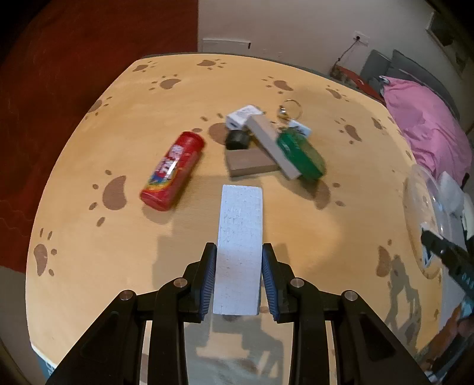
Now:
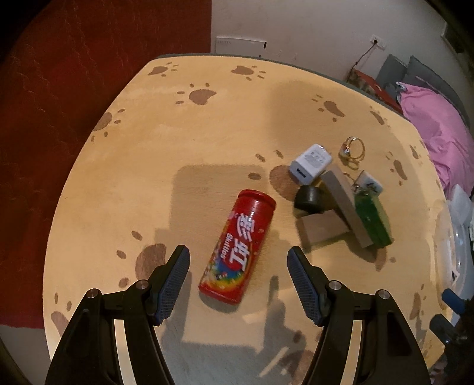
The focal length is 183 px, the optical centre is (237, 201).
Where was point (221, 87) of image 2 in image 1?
[186, 76]
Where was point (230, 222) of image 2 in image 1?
[168, 151]
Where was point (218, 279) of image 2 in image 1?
[150, 184]
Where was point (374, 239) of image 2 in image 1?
[300, 169]
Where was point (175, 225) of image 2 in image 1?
[135, 163]
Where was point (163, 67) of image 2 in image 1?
[144, 65]
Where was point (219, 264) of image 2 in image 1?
[153, 175]
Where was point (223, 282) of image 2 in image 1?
[153, 185]
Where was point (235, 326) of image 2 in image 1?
[167, 237]
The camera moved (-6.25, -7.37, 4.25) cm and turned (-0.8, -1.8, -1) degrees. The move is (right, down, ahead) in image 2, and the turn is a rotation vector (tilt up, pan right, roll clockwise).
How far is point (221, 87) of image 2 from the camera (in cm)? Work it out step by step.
Same point in image 1: (186, 76)
Lens distortion: too large to triangulate
Depth by eye ≈ 24.5 cm
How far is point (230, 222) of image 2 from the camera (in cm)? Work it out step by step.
Same point in image 1: (168, 151)
Lens distortion: too large to triangulate
Depth by eye ≈ 14.1 cm
